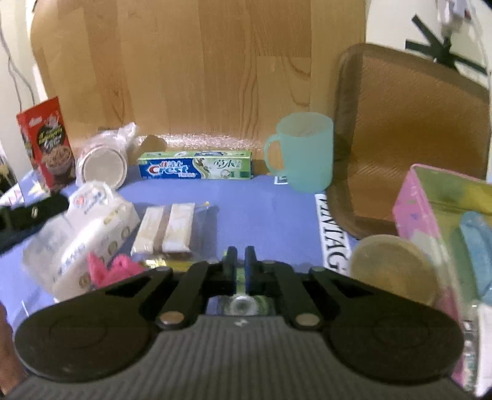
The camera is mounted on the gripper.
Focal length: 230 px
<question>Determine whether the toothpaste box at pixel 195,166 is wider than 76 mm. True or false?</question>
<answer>false</answer>
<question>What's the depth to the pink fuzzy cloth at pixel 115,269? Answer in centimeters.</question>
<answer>about 16.8 cm</answer>
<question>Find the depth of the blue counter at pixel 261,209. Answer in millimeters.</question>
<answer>about 303 mm</answer>
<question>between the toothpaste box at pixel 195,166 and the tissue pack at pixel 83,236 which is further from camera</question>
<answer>the toothpaste box</answer>
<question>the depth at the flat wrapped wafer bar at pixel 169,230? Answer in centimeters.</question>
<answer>about 23.3 cm</answer>
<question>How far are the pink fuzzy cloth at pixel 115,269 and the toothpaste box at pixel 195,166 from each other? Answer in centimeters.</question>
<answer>about 23.1 cm</answer>
